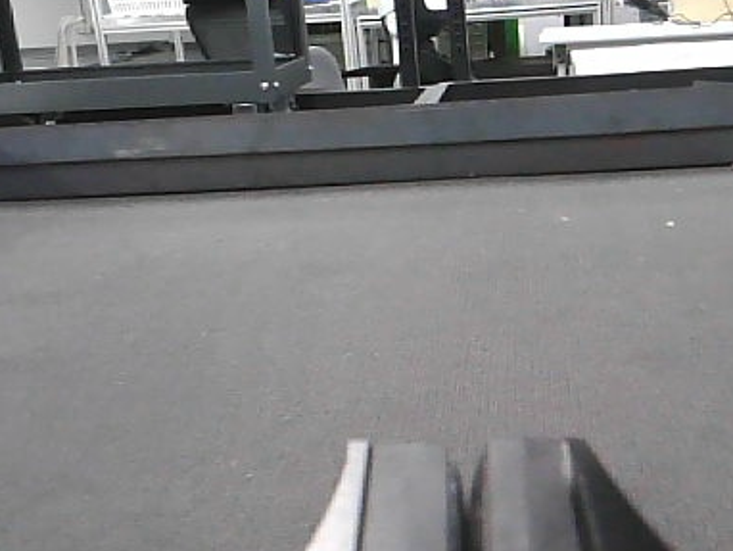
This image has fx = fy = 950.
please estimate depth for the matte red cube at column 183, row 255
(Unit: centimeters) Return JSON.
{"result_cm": null}
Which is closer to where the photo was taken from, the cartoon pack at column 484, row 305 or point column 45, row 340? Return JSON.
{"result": null}
Based on this photo, what's the distance between point column 190, row 402 and point column 294, row 394? (Unit: centimeters) Return JSON.
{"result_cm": 5.8}
